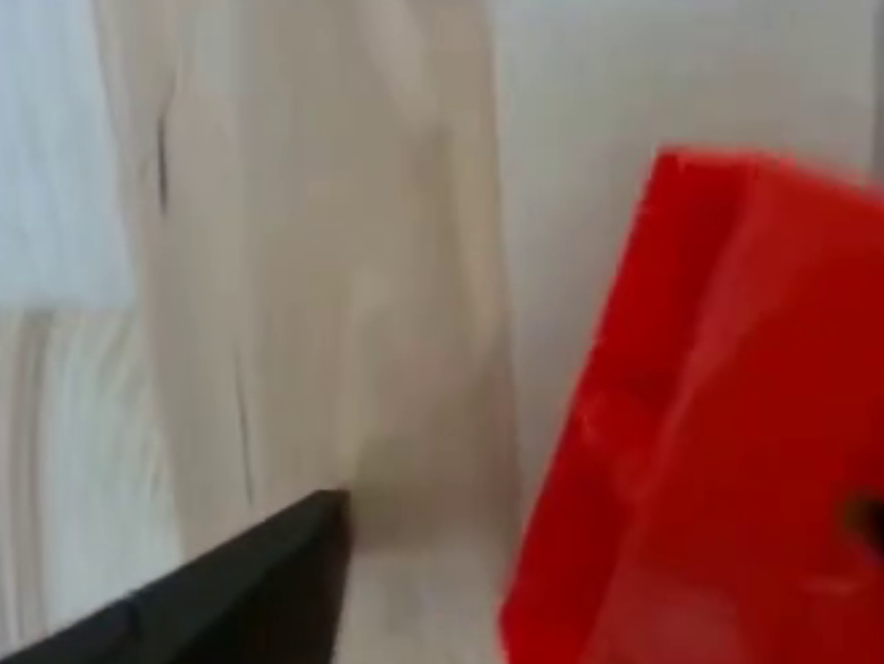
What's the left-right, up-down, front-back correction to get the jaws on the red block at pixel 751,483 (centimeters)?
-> 1.0 centimetres right / 1.9 centimetres up / 2.7 centimetres back
